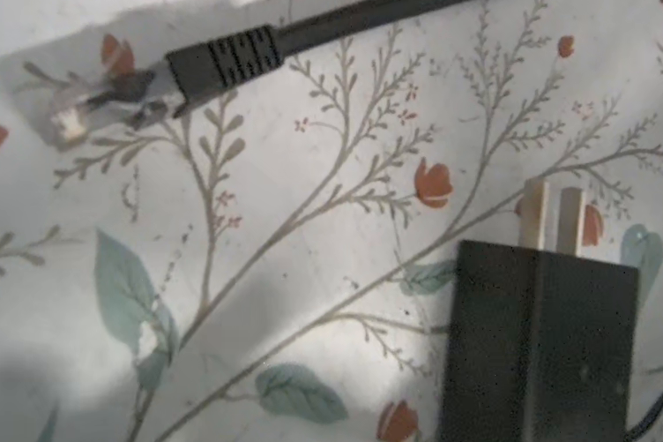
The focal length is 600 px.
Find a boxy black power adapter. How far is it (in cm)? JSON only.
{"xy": [544, 309], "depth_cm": 12.5}
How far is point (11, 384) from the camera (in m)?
0.101
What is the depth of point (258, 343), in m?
0.122
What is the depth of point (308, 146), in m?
0.128
